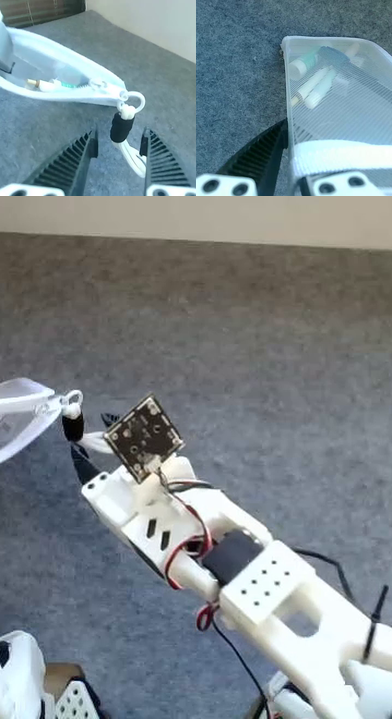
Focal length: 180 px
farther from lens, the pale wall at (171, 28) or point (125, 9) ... point (125, 9)
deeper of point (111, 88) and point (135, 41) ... point (135, 41)
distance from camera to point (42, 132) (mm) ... 295
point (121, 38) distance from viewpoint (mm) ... 530
